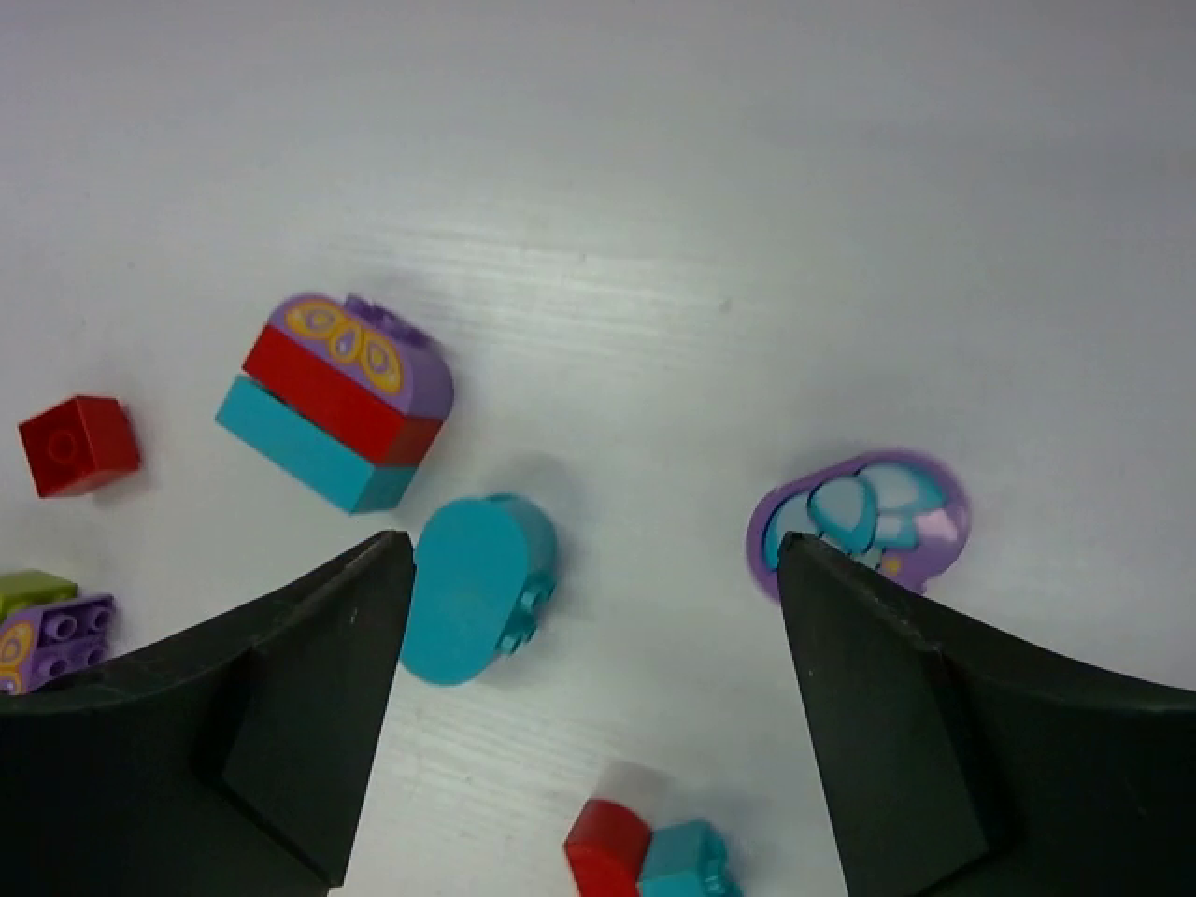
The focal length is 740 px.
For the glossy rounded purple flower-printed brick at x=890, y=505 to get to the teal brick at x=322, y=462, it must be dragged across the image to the left.
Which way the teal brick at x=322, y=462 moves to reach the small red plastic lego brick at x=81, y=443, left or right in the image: left.
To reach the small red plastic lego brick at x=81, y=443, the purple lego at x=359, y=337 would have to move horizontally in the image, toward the left.
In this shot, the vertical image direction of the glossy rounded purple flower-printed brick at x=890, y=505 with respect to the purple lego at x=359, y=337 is down.
